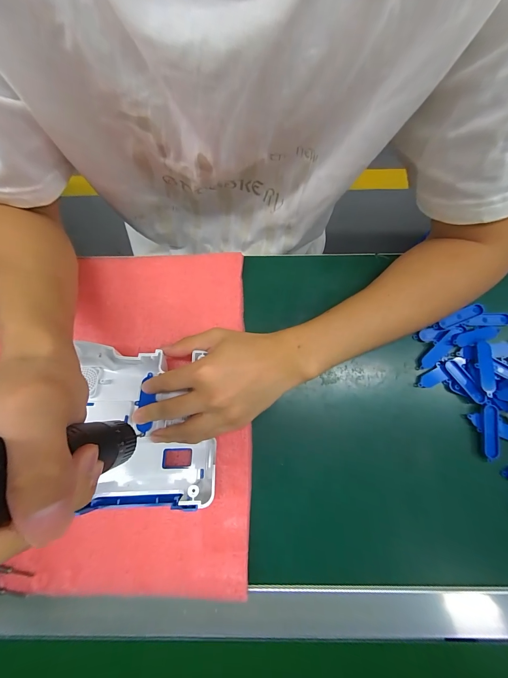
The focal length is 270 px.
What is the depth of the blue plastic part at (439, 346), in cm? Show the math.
Edges: (421, 369), (460, 330)
Real span ≈ 5.9 cm
Span in the image = √((460 - 421)² + (369 - 330)²) = 55 px
Depth = focal length · real span / span in the image = 270 · 5.9 / 55 = 29.0 cm
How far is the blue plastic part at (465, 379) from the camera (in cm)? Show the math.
Edges: (446, 361), (483, 403)
Real span ≈ 5.9 cm
Span in the image = √((483 - 446)² + (403 - 361)²) = 56 px
Depth = focal length · real span / span in the image = 270 · 5.9 / 56 = 28.4 cm
